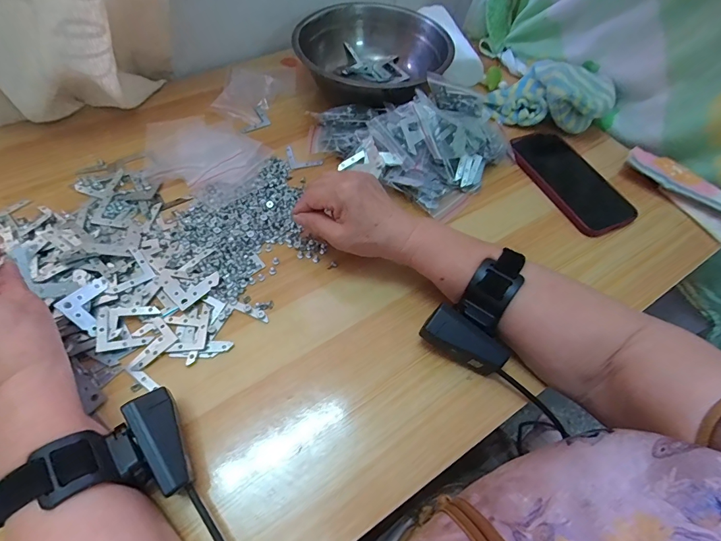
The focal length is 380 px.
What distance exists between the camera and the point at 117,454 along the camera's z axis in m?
0.250

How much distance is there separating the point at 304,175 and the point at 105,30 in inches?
9.84

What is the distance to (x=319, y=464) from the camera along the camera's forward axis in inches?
11.27

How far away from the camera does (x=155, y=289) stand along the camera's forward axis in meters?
0.358

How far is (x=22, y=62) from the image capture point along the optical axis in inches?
16.28

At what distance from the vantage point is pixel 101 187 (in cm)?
42.9

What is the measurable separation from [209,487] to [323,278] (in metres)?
0.197

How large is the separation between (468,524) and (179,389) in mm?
239

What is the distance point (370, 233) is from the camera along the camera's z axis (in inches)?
12.96

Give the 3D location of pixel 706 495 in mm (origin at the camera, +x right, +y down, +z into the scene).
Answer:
(150, 97, 164)

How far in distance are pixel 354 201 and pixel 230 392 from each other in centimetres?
19.0

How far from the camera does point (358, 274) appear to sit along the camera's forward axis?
0.380m

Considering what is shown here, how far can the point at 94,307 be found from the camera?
13.34 inches

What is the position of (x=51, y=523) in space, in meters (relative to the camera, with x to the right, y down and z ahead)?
(-0.167, 0.137, 0.204)

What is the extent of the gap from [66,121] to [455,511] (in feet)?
2.044

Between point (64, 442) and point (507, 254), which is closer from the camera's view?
point (64, 442)

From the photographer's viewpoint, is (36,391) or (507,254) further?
(507,254)

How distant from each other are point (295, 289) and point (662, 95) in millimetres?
506

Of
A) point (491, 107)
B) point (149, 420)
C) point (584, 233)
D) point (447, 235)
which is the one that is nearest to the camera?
point (149, 420)

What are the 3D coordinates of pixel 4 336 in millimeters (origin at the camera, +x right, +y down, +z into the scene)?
(-231, 43, 245)

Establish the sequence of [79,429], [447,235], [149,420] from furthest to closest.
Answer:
1. [447,235]
2. [149,420]
3. [79,429]

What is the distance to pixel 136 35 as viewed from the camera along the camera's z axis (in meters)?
0.483

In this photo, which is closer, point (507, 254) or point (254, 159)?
point (507, 254)
